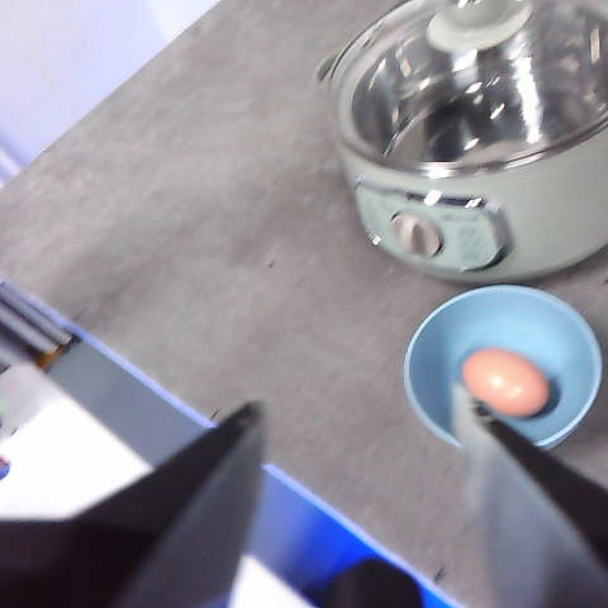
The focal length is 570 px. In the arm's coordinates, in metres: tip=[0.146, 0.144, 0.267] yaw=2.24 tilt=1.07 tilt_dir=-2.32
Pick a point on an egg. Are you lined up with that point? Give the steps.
Egg: pixel (502, 379)
Going straight down, the gripper lands: below the image
Gap right in the image: about 0.038 m
Gap up in the image: about 0.133 m
Image right, in the arm's axes = (cos(yaw), sin(yaw)) = (cos(2.24), sin(2.24)) = (-0.620, 0.784)
Image up, in the arm's axes = (-sin(yaw), cos(yaw)) = (-0.784, -0.620)
Move = gap right * image right + gap up * image up = 0.038 * (-0.620, 0.784) + 0.133 * (-0.784, -0.620) = (-0.128, -0.053) m
Goal = tip + move = (0.146, 0.144) + (-0.128, -0.053) = (0.018, 0.091) m
Length of the move = sqrt((-0.128)^2 + (-0.053)^2) = 0.139 m
Lined up (within 0.02 m)? 0.139 >= 0.02, so no
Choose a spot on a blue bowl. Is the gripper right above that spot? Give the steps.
Blue bowl: pixel (525, 322)
Going straight down, the gripper lands: below the image
Gap right in the image: about 0.059 m
Gap up in the image: about 0.180 m
Image right, in the arm's axes = (cos(yaw), sin(yaw)) = (cos(2.24), sin(2.24)) = (-0.620, 0.784)
Image up, in the arm's axes = (-sin(yaw), cos(yaw)) = (-0.784, -0.620)
Move = gap right * image right + gap up * image up = 0.059 * (-0.620, 0.784) + 0.180 * (-0.784, -0.620) = (-0.178, -0.065) m
Goal = tip + move = (0.146, 0.144) + (-0.178, -0.065) = (-0.032, 0.079) m
Length of the move = sqrt((-0.178)^2 + (-0.065)^2) = 0.189 m
Lined up (within 0.02 m)? 0.189 >= 0.02, so no
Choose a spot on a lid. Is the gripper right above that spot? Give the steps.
Lid: pixel (451, 88)
Going straight down, the gripper lands: below the image
Gap right in the image: about 0.034 m
Gap up in the image: about 0.408 m
Image right, in the arm's axes = (cos(yaw), sin(yaw)) = (cos(2.24), sin(2.24)) = (-0.620, 0.784)
Image up, in the arm's axes = (-sin(yaw), cos(yaw)) = (-0.784, -0.620)
Move = gap right * image right + gap up * image up = 0.034 * (-0.620, 0.784) + 0.408 * (-0.784, -0.620) = (-0.341, -0.226) m
Goal = tip + move = (0.146, 0.144) + (-0.341, -0.226) = (-0.195, -0.082) m
Length of the move = sqrt((-0.341)^2 + (-0.226)^2) = 0.409 m
Lined up (within 0.02 m)? 0.409 >= 0.02, so no
